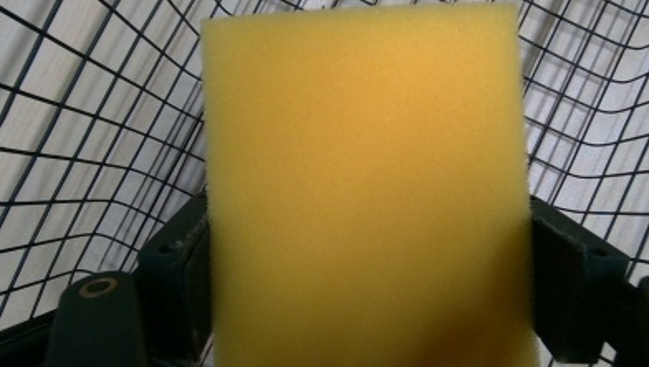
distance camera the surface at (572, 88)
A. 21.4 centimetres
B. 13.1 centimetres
B.
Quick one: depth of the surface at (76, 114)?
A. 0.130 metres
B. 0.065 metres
A.
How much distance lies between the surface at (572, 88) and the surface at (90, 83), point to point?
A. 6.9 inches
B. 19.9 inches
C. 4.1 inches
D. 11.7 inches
A.
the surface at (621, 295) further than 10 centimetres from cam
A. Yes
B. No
B.
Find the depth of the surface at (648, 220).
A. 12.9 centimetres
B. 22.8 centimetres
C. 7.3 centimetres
A.
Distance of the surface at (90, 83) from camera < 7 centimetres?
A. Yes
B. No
B.
